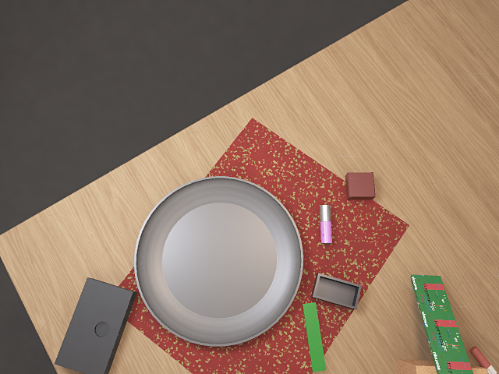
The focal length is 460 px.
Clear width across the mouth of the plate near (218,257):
269 mm
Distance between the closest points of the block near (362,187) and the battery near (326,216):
33 mm
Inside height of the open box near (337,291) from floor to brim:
21 mm
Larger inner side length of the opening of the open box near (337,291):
64 mm
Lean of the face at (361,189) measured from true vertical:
90 degrees
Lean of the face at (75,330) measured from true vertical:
90 degrees
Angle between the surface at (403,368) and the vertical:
0 degrees
